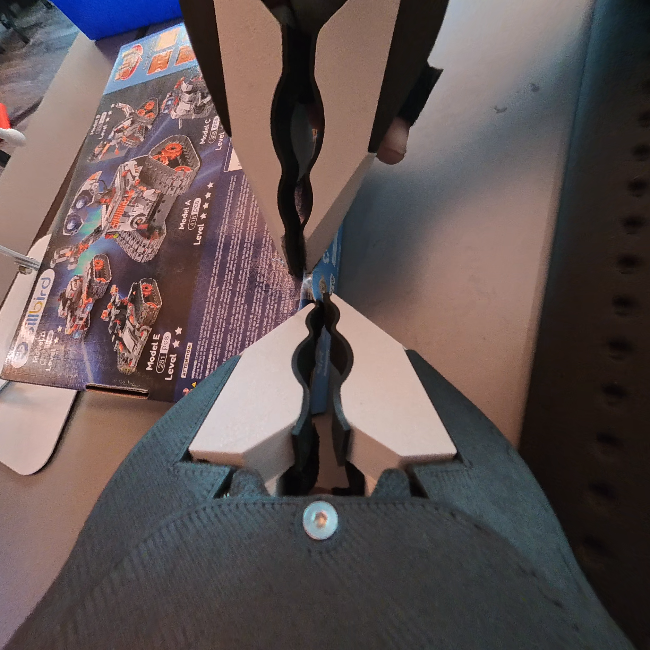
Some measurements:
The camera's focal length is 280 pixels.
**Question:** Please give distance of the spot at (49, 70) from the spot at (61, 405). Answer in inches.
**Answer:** Estimated: 134in.

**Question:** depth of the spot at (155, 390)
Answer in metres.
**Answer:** I'd estimate 0.15m.

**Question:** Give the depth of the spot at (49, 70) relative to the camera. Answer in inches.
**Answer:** About 86in from the camera.

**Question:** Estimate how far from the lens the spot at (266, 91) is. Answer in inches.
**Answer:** 4in from the camera.

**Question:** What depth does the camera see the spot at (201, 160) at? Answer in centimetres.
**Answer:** Looks like 19cm.

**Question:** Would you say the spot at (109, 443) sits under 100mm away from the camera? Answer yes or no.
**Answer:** No.

